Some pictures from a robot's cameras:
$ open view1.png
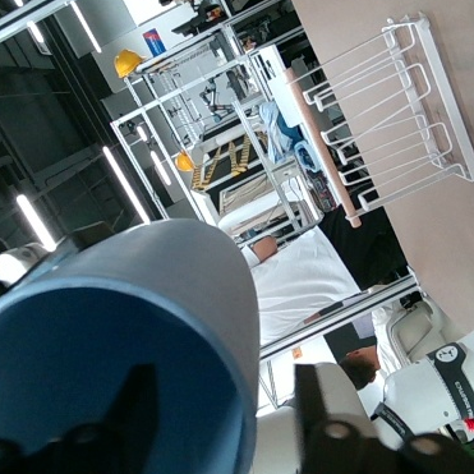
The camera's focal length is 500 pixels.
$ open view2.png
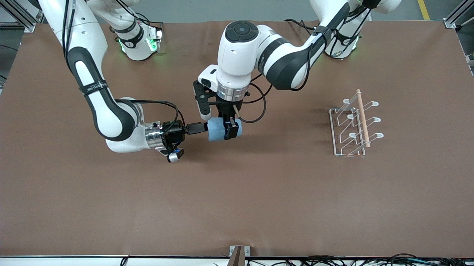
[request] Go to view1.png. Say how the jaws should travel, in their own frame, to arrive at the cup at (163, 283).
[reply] Left 0.014 m; up 0.043 m; back 0.025 m
